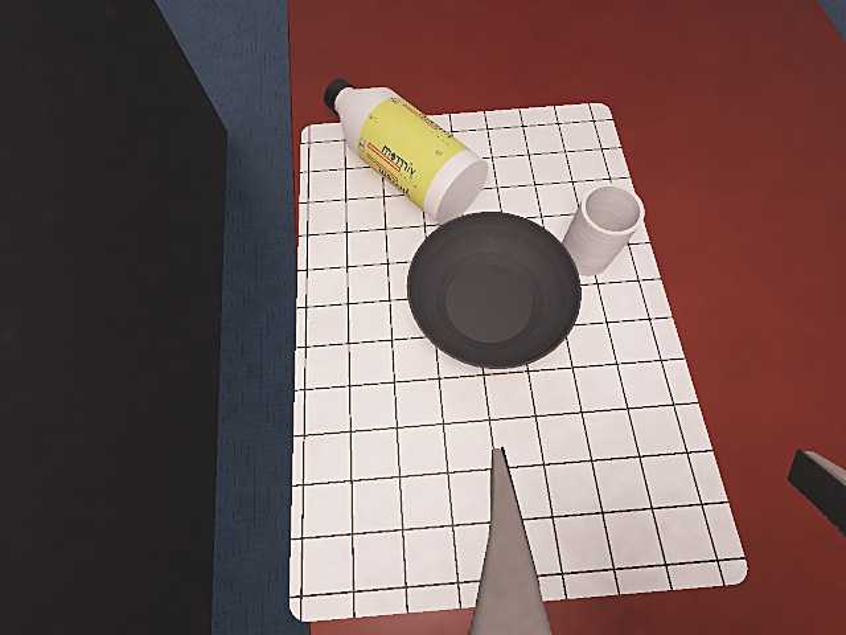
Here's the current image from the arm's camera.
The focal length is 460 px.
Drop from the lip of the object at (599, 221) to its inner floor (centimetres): 6 centimetres
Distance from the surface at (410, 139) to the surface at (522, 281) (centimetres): 15 centimetres
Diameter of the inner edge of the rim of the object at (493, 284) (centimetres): 13 centimetres
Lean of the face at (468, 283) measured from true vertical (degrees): 90°
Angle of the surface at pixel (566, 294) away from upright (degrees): 37°
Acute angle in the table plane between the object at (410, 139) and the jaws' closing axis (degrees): 45°
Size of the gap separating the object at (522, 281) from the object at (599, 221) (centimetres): 1 centimetre
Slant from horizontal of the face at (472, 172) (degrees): 89°
